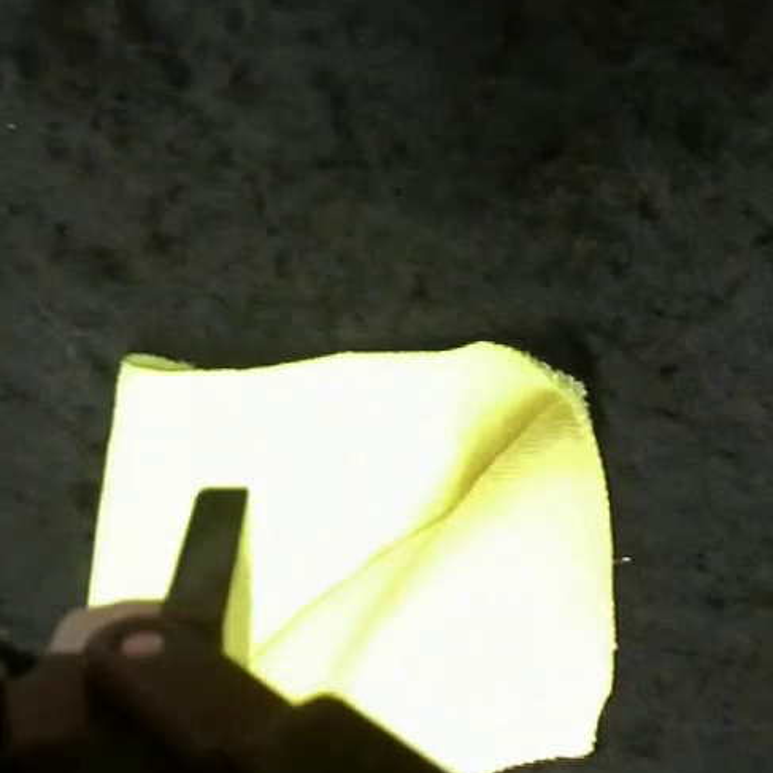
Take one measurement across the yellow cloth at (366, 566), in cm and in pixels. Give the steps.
True size ≈ 15.0 cm
Edge pixels: (93, 576), (612, 558)
Apparent size = √((612 - 93)² + (576 - 558)²) = 519 px
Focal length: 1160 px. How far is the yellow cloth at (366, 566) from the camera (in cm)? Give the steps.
Distance = focal length × true size / apparent size = 1160 × 15.0 / 519 = 33.5 cm
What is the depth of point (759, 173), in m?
0.303
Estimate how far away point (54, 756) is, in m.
0.110
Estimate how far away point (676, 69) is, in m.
0.292
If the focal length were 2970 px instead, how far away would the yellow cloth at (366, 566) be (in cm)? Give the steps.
Distance = focal length × true size / apparent size = 2970 × 15.0 / 519 = 85.8 cm
